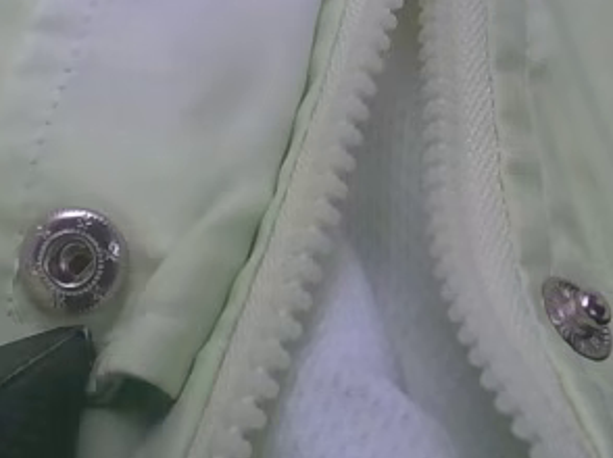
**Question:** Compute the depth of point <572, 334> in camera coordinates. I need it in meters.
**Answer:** Relative to the camera, point <572, 334> sits at a depth of 0.090 meters.

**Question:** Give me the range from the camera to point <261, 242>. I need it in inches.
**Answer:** Looking through the camera, point <261, 242> is about 3.8 inches away.

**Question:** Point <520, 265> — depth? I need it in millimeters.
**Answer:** Along the camera's viewing axis, point <520, 265> is 91 millimeters out.

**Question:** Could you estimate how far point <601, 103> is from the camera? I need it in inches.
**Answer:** The range from the camera to point <601, 103> is 4.5 inches.

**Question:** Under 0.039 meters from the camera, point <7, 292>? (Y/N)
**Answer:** N

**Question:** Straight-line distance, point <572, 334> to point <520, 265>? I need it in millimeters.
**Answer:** The Euclidean distance from point <572, 334> to point <520, 265> measures 9 millimeters.

